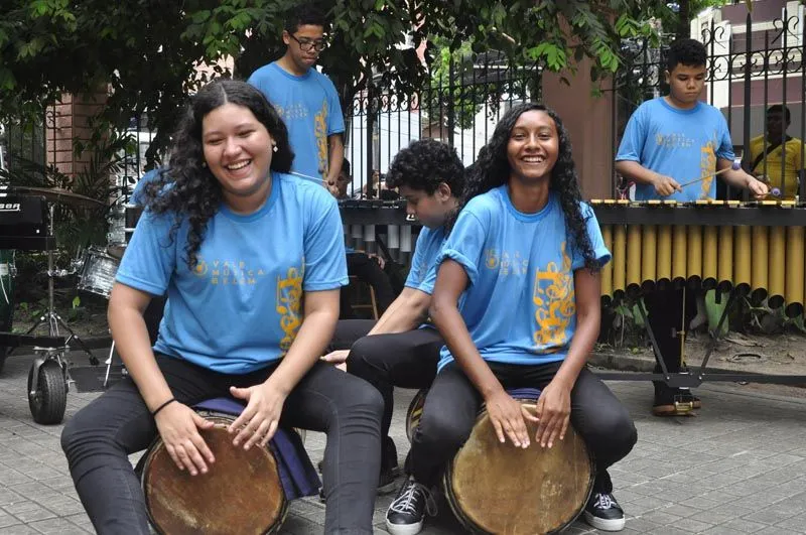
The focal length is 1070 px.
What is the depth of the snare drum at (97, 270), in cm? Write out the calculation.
Edge pixels: (105, 248), (91, 293)
True size ≈ 27.5 cm
Size in the image = √((105 − 91)² + (293 − 248)²) = 47 px
Depth = focal length × true size / size in the image = 1070 × 27.5 / 47 = 626.1 cm
